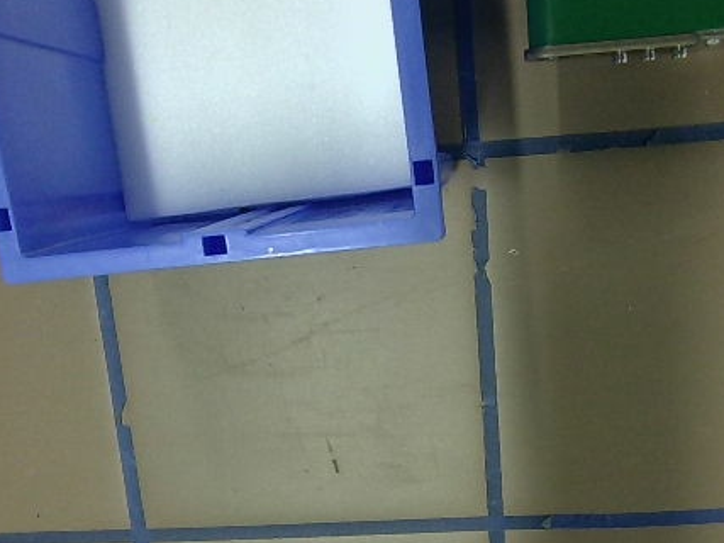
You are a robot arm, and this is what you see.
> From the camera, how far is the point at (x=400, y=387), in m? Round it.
0.49 m
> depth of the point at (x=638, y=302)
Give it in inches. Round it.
18 in
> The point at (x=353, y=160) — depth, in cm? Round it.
44 cm
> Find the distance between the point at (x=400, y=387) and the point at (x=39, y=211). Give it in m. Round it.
0.23 m
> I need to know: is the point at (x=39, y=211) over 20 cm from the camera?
yes
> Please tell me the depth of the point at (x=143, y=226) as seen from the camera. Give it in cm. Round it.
47 cm
